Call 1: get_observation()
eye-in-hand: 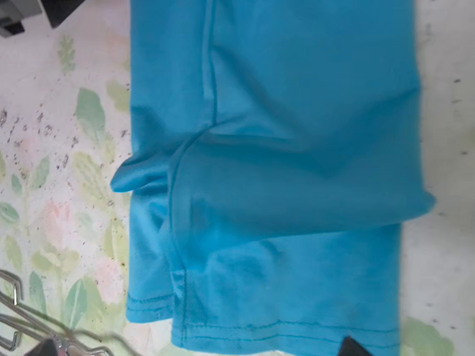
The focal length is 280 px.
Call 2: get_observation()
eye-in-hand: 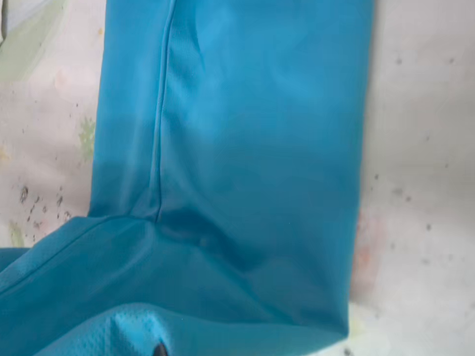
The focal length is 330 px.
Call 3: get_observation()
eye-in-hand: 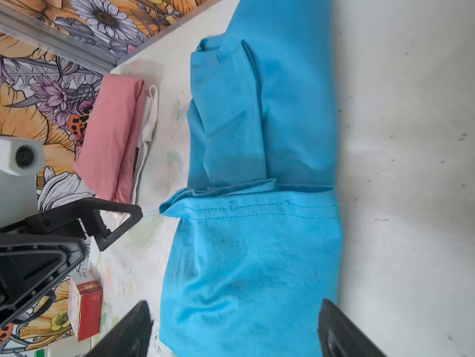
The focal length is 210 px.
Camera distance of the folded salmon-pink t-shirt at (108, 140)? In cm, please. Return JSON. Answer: {"value_cm": 38.6}
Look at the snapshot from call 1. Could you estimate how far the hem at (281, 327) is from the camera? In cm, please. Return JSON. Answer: {"value_cm": 18.4}
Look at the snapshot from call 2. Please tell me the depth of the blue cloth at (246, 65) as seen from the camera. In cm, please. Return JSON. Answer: {"value_cm": 19.3}
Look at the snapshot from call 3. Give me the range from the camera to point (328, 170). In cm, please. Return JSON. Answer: {"value_cm": 15.9}
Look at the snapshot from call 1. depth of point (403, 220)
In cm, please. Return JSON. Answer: {"value_cm": 16.2}
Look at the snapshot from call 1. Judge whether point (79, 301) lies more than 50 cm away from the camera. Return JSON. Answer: {"value": false}
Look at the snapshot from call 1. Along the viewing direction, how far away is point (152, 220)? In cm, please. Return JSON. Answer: {"value_cm": 20.2}
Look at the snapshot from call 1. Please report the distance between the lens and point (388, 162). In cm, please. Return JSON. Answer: {"value_cm": 16.8}
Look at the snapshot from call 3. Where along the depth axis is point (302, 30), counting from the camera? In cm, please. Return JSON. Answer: {"value_cm": 16.9}
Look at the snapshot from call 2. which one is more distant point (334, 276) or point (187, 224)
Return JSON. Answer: {"value": "point (187, 224)"}
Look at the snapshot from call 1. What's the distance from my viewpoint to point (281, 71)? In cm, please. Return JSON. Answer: {"value_cm": 18.7}
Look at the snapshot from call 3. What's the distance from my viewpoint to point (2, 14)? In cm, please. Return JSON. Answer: {"value_cm": 45.7}
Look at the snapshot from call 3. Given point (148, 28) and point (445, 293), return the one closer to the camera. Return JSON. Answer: {"value": "point (445, 293)"}
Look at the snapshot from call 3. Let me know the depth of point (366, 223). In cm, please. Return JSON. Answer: {"value_cm": 14.6}
